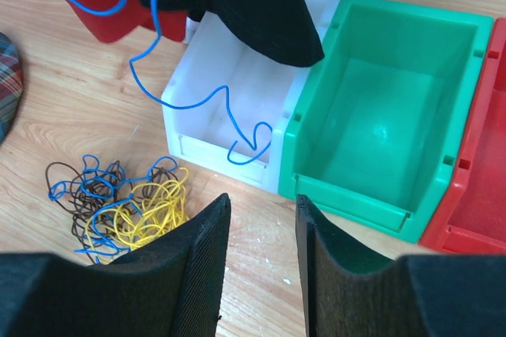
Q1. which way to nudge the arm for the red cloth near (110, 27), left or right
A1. The answer is left.

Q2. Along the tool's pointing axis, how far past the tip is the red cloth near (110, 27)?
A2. 14.0 cm from the fingertips.

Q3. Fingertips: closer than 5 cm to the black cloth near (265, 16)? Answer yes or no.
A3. no

